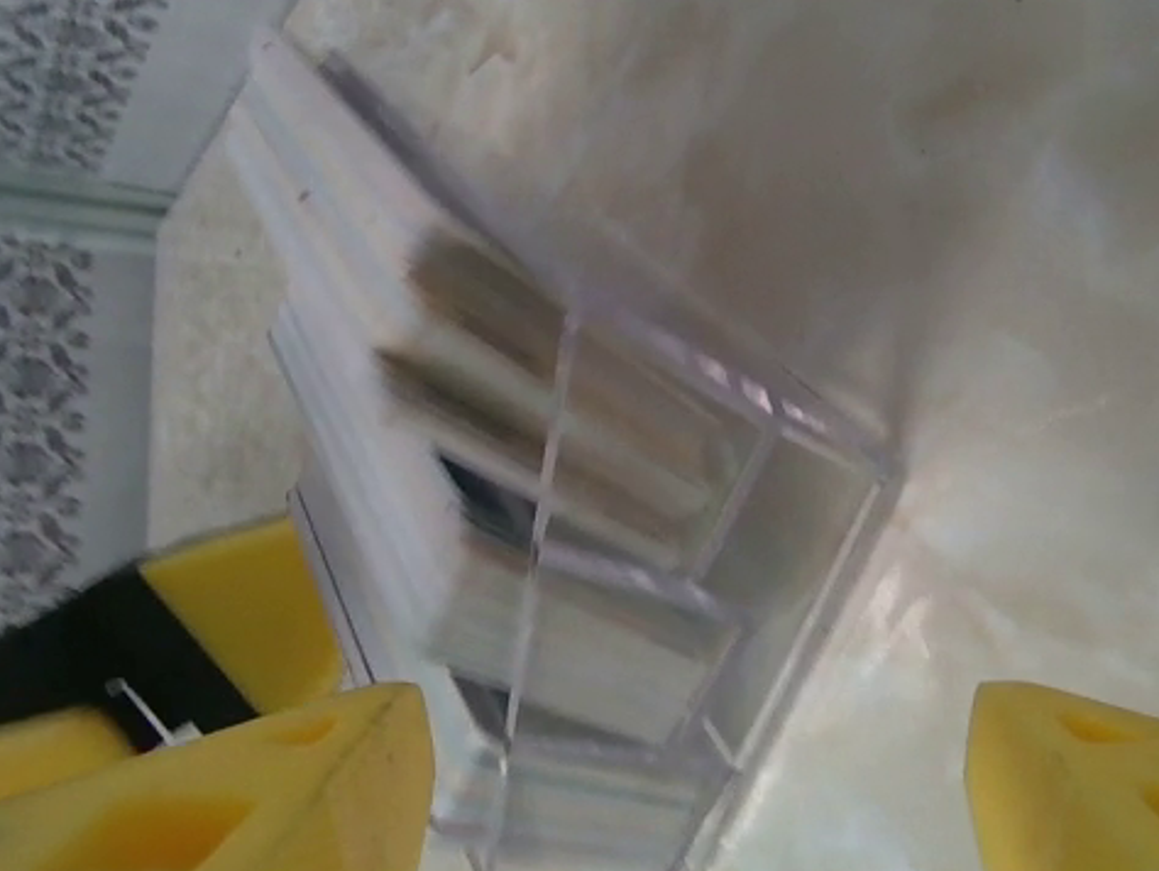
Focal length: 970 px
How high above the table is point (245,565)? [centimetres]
Roughly 5.4 cm.
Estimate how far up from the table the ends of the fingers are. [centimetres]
Roughly 5.5 cm.
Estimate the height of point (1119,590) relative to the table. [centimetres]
Roughly 0.0 cm.
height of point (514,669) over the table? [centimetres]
Roughly 5.4 cm.
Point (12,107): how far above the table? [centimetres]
Roughly 9.2 cm.
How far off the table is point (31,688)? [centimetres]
Roughly 9.6 cm.
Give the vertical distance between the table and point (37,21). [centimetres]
Roughly 8.9 cm.
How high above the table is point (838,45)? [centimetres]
Roughly 0.0 cm.
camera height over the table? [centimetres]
Roughly 11.5 cm.
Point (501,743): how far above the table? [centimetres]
Roughly 5.4 cm.
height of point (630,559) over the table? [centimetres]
Roughly 4.1 cm.
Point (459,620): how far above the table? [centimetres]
Roughly 6.3 cm.
